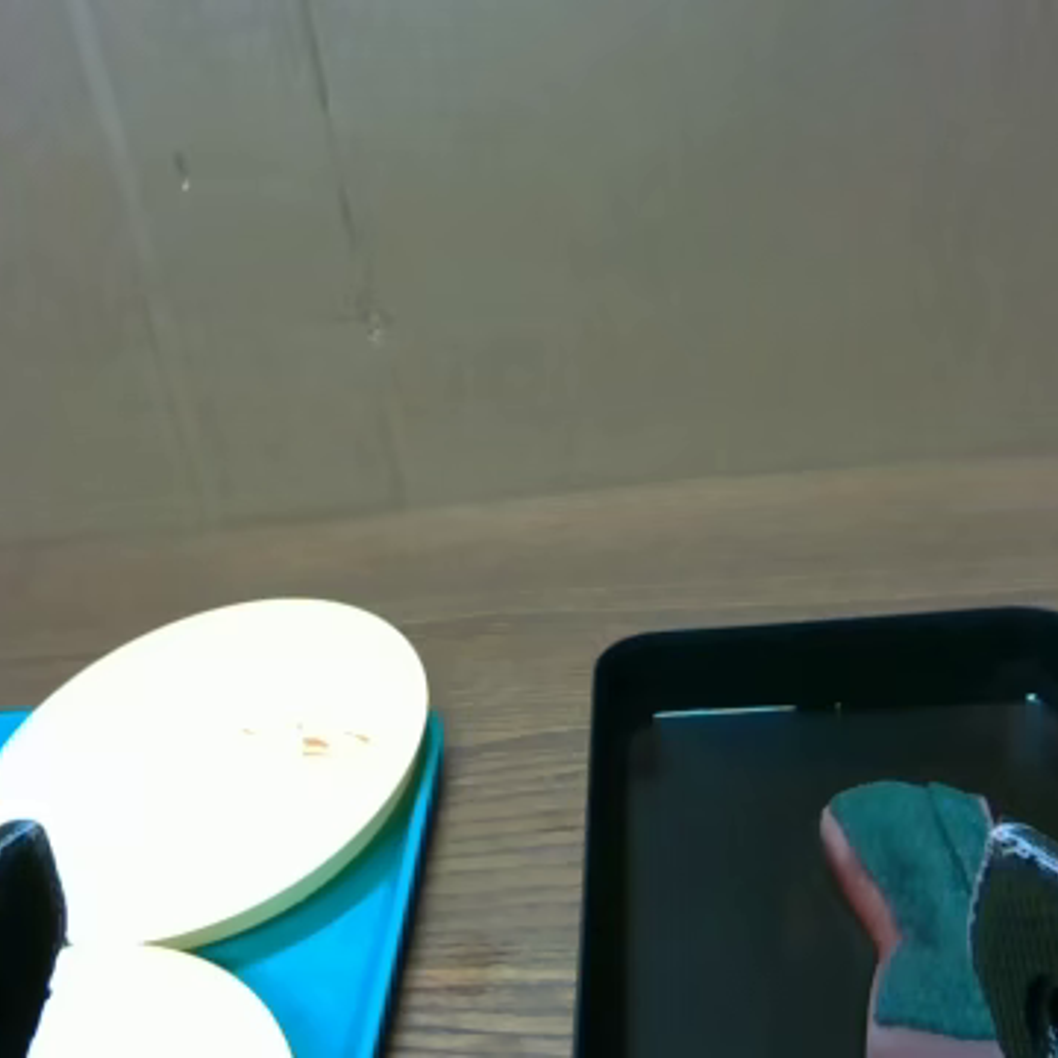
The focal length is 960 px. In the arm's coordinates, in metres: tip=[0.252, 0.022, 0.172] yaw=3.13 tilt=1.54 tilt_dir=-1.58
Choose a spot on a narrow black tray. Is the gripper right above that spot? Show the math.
Narrow black tray: at (980, 700)
Going straight down, the gripper lands: below the image
Gap right in the image: about 0.158 m
Gap up in the image: about 0.238 m
Image right, in the arm's axes = (cos(yaw), sin(yaw)) = (cos(3.13), sin(3.13)) = (-1.000, 0.012)
Image up, in the arm's axes = (-sin(yaw), cos(yaw)) = (-0.012, -1.000)
Move = gap right * image right + gap up * image up = 0.158 * (-1.000, 0.012) + 0.238 * (-0.012, -1.000) = (-0.161, -0.236) m
Goal = tip + move = (0.252, 0.022) + (-0.161, -0.236) = (0.091, -0.214) m
Distance to move = sqrt((-0.161)^2 + (-0.236)^2) = 0.286 m
Lined up (within 0.02 m)? 0.286 >= 0.02, so no
